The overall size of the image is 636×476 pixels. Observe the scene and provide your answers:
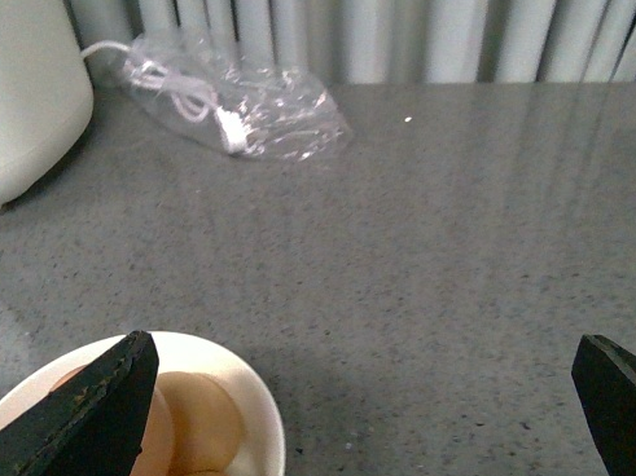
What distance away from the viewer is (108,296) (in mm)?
308

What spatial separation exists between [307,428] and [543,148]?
0.33m

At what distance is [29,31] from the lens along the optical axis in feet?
1.12

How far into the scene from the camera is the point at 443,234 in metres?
0.35

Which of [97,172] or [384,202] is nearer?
[384,202]

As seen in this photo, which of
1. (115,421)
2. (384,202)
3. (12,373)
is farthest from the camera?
(384,202)

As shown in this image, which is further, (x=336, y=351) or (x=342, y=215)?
(x=342, y=215)

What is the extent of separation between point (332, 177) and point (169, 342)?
22.5 centimetres

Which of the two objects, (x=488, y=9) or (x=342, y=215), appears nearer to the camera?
(x=342, y=215)

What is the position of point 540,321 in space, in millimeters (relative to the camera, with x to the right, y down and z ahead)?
(125, 47, 290)

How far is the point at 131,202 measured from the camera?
1.266 ft

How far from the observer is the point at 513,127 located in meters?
0.47

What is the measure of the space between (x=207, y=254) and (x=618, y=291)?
0.835 ft

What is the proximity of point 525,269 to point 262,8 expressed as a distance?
1.164 ft

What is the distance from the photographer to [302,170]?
41.9 centimetres

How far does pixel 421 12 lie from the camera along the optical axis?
1.763ft

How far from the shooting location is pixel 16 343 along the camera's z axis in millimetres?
281

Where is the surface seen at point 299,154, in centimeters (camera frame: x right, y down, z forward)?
(-1.5, -7.0, 42.9)

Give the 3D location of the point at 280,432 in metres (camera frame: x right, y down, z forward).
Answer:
(-0.014, 0.071, 0.187)

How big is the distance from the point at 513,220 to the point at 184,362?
25.2 centimetres

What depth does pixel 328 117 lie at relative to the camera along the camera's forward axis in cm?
43.2

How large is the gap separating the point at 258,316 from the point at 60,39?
26.7 centimetres

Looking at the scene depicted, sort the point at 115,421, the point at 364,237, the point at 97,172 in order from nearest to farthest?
1. the point at 115,421
2. the point at 364,237
3. the point at 97,172
